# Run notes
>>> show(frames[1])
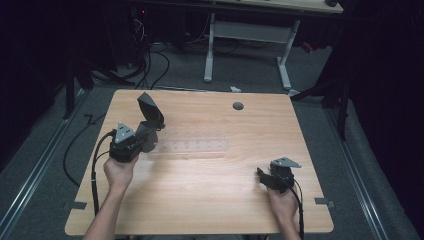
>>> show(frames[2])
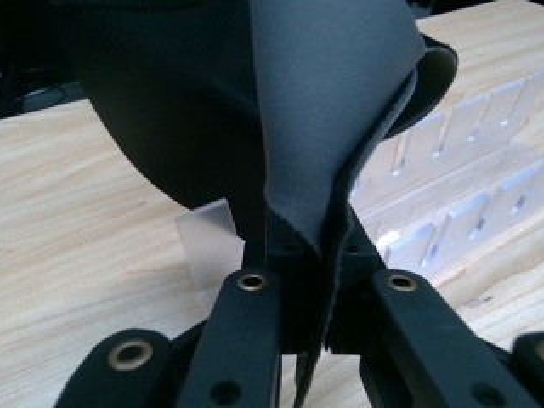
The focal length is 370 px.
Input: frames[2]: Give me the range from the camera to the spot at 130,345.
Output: 0.059 metres.
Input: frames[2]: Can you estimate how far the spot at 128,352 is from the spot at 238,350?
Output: 0.018 metres.
